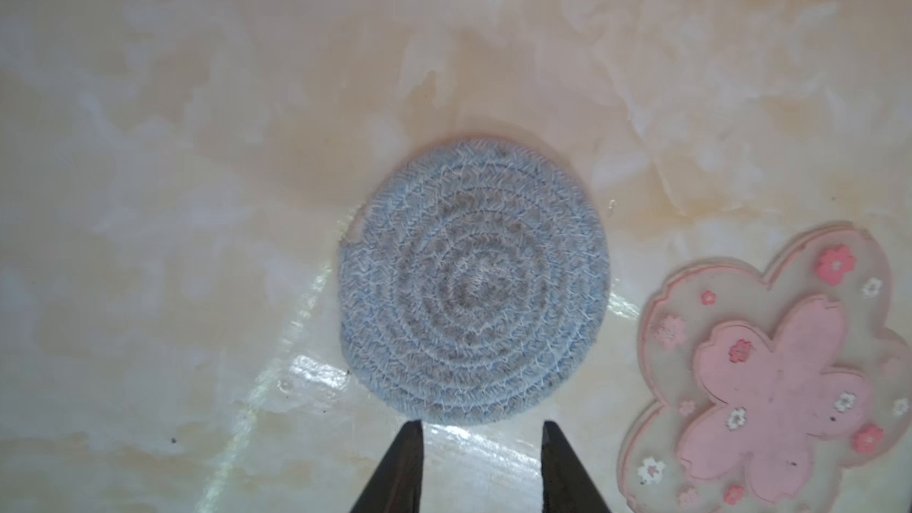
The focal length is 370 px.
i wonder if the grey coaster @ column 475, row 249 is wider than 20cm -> Nope
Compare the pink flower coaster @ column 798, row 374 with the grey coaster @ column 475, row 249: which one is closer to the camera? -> The grey coaster
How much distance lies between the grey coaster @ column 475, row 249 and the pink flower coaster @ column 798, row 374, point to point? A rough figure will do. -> 16cm
